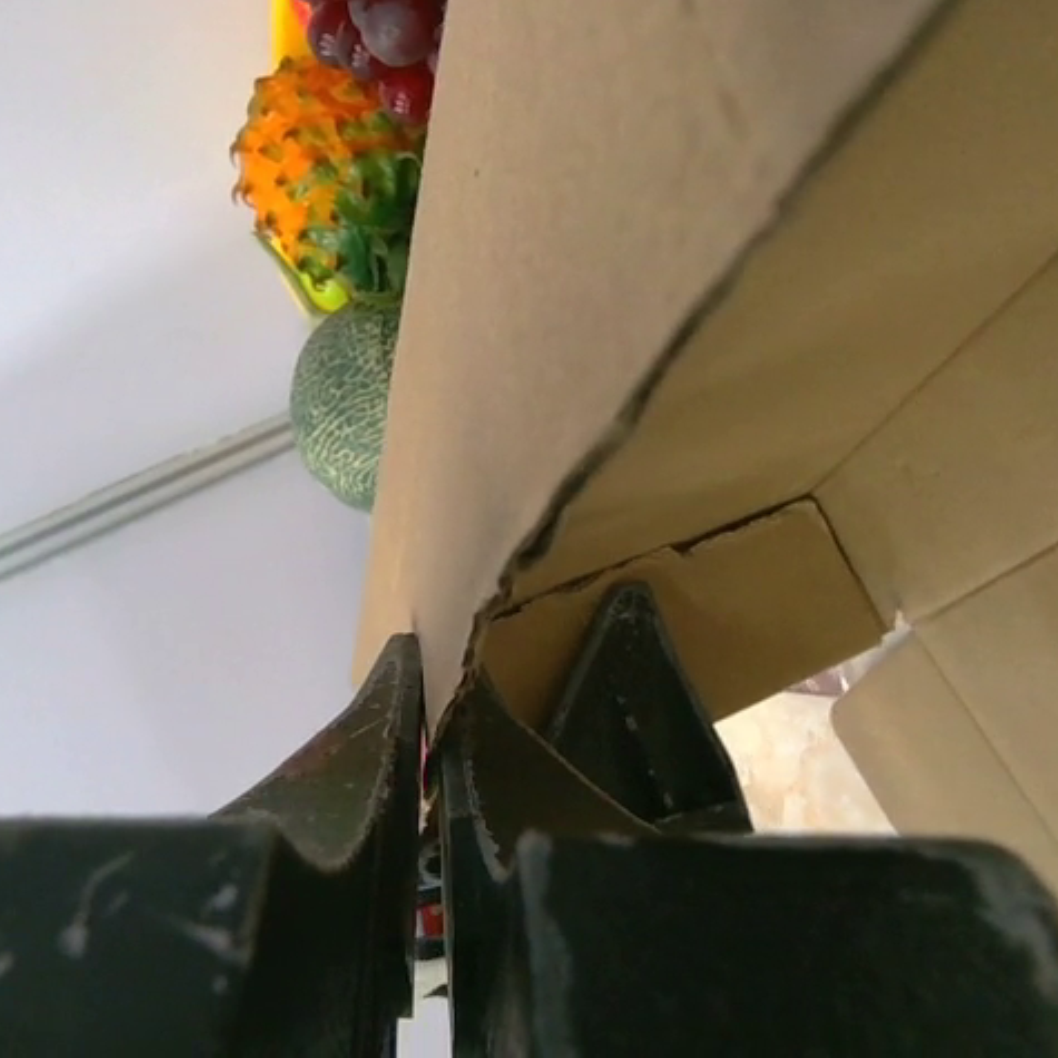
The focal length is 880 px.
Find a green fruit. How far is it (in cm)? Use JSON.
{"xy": [348, 357], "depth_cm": 41.7}
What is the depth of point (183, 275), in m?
0.592
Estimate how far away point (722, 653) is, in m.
0.273
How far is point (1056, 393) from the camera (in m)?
0.204
